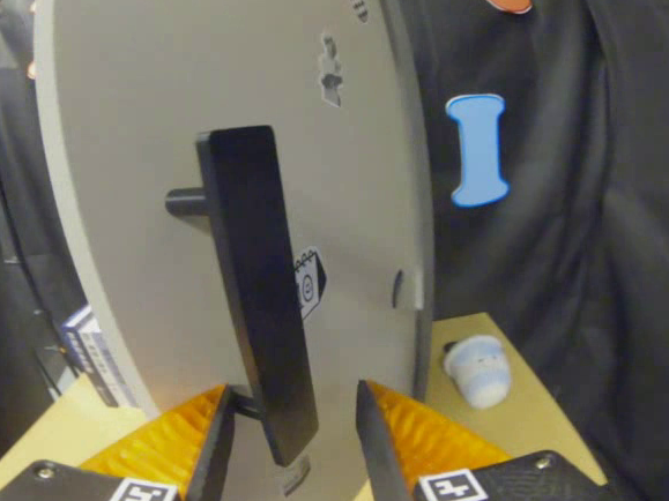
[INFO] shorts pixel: can't see any shorts
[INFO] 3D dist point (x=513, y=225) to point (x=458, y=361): 415 millimetres
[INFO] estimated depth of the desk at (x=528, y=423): 553 millimetres
